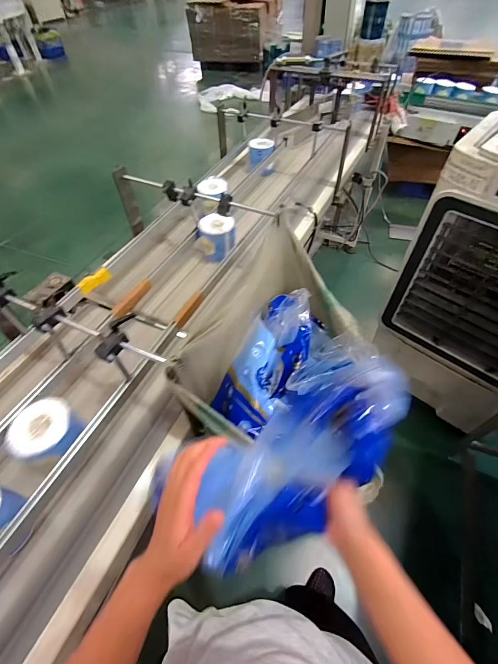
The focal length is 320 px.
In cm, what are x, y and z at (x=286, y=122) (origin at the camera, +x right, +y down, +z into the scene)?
(17.4, -97.2, 147.5)

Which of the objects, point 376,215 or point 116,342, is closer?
point 116,342

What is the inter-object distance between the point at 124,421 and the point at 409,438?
1.496m

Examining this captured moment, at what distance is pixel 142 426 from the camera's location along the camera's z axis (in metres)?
0.666

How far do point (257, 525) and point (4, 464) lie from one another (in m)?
0.541

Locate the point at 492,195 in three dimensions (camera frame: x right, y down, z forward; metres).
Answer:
(0.639, -0.359, 0.837)

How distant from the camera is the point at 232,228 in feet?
3.070

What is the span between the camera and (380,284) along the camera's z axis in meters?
2.300

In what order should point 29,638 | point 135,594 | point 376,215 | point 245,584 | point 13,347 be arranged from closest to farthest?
point 135,594
point 29,638
point 13,347
point 245,584
point 376,215

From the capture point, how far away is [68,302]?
2.704ft

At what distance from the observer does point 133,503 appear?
22.94 inches

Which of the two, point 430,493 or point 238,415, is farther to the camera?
point 430,493

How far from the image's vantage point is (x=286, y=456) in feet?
1.320

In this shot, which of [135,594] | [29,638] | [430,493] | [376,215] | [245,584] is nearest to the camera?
[135,594]

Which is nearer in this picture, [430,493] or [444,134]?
[430,493]

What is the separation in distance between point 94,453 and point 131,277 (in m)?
0.539

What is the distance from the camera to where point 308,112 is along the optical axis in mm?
1675

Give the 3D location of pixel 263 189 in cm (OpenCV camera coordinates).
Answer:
(5.7, -57.4, 128.4)

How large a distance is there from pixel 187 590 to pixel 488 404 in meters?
1.413

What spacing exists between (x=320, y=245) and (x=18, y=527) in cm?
245.1

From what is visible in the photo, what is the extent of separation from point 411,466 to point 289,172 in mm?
1445

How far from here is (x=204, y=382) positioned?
0.632 meters

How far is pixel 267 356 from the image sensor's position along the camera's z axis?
602 mm
